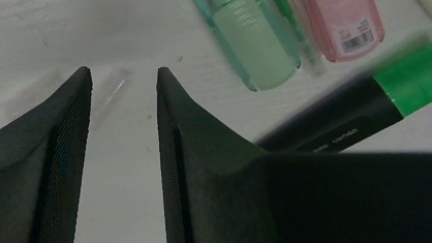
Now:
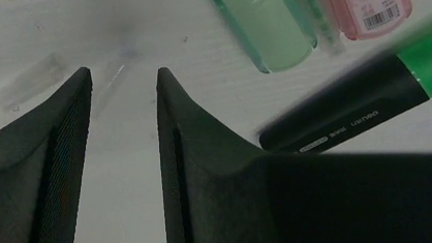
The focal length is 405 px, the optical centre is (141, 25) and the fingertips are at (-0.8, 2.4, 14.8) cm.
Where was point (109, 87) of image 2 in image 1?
[110, 102]
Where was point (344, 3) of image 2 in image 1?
[324, 28]
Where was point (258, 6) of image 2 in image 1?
[247, 29]
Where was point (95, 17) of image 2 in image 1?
[99, 35]
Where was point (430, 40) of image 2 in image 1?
[402, 64]
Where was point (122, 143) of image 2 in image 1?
[121, 154]
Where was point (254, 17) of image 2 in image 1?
[243, 38]
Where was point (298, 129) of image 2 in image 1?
[284, 145]
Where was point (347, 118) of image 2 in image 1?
[329, 135]
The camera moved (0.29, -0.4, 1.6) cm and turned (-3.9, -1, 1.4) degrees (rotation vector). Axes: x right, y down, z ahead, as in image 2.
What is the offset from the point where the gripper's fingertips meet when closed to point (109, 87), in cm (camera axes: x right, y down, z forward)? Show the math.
In image 1: (110, 102)
Lens distortion: small
Without the rotation = (110, 102) rotated by (3.9, 1, -1.4) degrees = (119, 74)
Disparity in y = 74 − 87 = -13 px
Pixels from centre = 74 − 25 = 49 px
Depth = (focal length × move down − pixels from centre × move ahead) ÷ disparity = (405 × (-0.4) − 49 × 1.6) ÷ (-13) = (-162 − 78.4) ÷ (-13) = -240.4 ÷ (-13) = 18.5 cm
Right of the camera = (x − centre x) × depth ÷ focal length = (109 − 141) × 18.5 ÷ 405 = -1.5 cm
Down from the camera = (y − centre y) × depth ÷ focal length = (87 − 25) × 18.5 ÷ 405 = 2.8 cm
Offset = (right, down, depth) − fingertips = (-1.5, 2.8, 18.5) − (-0.8, 2.4, 14.8) = (-0.7, 0.4, 3.7) cm
Is that point where the fingertips would close? no
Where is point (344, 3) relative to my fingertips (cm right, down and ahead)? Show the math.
In image 1: (324, 28)
Lens distortion: small, but there's too little parallax to triangulate reliably
Depth ≈ 15.4 cm
Right of the camera = (x − centre x) × depth ÷ focal length = (344 − 141) × 15.4 ÷ 405 = 7.7 cm
Down from the camera = (y − centre y) × depth ÷ focal length = (3 − 25) × 15.4 ÷ 405 = -0.8 cm
Offset = (right, down, depth) − fingertips = (7.7, -0.8, 15.4) − (-0.8, 2.4, 14.8) = (8.5, -3.2, 0.6) cm
Is that point where the fingertips would close? no
